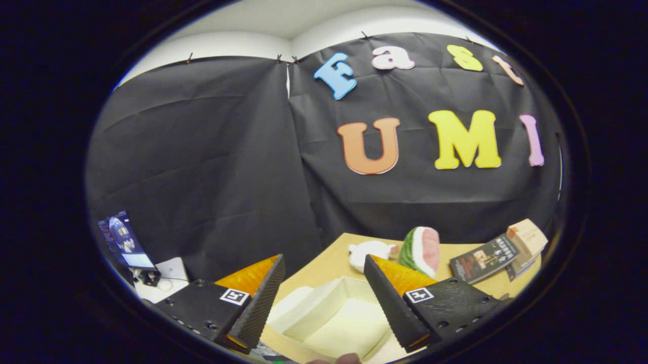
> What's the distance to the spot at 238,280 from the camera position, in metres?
0.081 m.
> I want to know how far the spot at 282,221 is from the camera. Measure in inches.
35.1 in.
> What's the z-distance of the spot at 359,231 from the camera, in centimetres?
91.7 cm.
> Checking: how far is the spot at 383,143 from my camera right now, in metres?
0.751 m.
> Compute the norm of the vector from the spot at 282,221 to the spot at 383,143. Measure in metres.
0.731 m.
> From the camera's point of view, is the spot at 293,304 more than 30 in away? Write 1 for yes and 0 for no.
0
